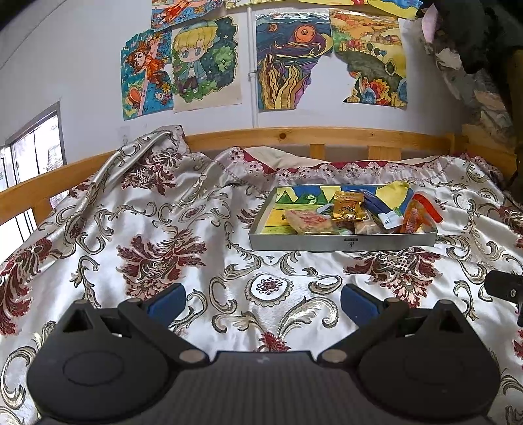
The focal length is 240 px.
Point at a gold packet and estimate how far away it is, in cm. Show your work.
Position in the image: (347, 202)
Edge pixels: (333, 206), (361, 206)
Apparent span = 361 - 333 = 28 px
True span ≈ 5.3 cm
Distance = focal length · true span / apparent span = 240 · 5.3 / 28 = 45.4 cm
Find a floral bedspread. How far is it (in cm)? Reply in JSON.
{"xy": [164, 214], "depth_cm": 52.3}
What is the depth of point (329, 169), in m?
0.64
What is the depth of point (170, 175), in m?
0.58
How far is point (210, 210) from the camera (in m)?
0.50
